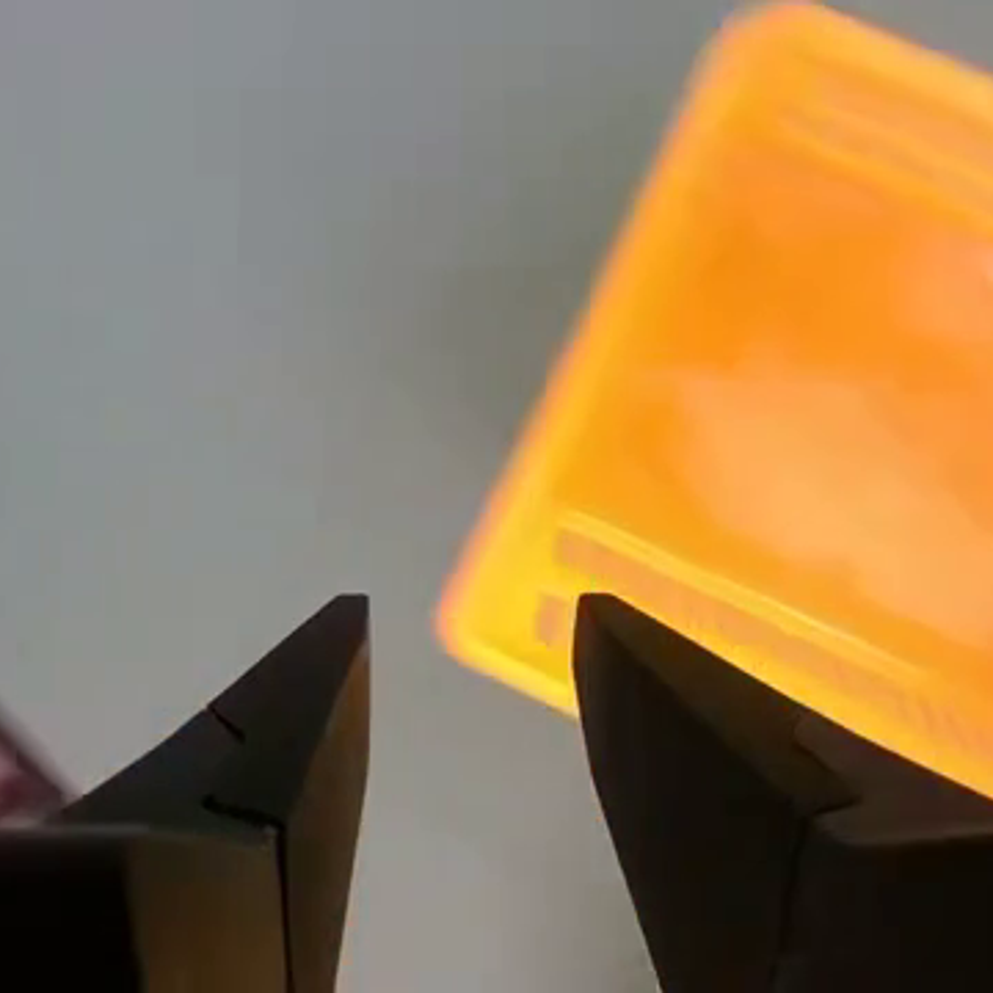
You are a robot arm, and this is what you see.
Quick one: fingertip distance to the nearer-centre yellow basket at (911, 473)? It measures 12.2 centimeters.
